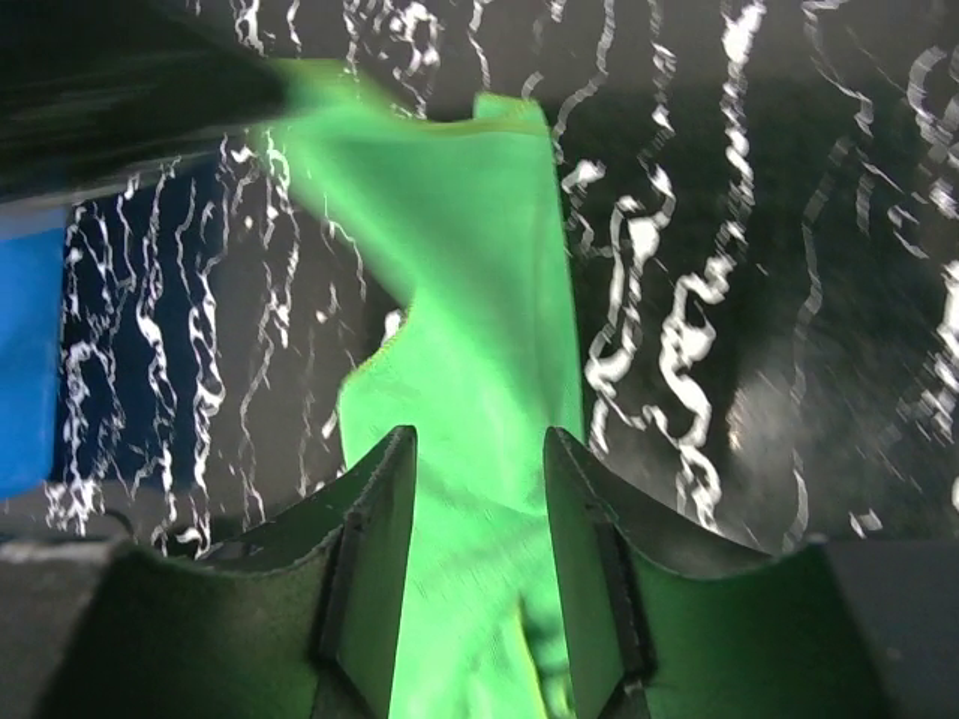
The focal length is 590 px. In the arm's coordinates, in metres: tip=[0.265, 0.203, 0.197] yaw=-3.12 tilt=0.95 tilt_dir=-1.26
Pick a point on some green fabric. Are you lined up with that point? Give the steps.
Green fabric: at (357, 156)
Spot straight below the gripper: (612, 407)
Gap right in the image: about -0.067 m
Gap up in the image: about 0.099 m
Image right, in the arm's axes = (cos(yaw), sin(yaw)) = (cos(-3.12), sin(-3.12)) = (-1.000, -0.022)
Image up, in the arm's axes = (-sin(yaw), cos(yaw)) = (0.022, -1.000)
Move = gap right * image right + gap up * image up = -0.067 * (-1.000, -0.022) + 0.099 * (0.022, -1.000) = (0.069, -0.098) m
New position = tip + move = (0.265, 0.203) + (0.069, -0.098) = (0.334, 0.105) m
Distance to move = sqrt(0.069^2 + (-0.098)^2) = 0.120 m
Lined up (within 0.02 m)? 0.120 >= 0.02, so no
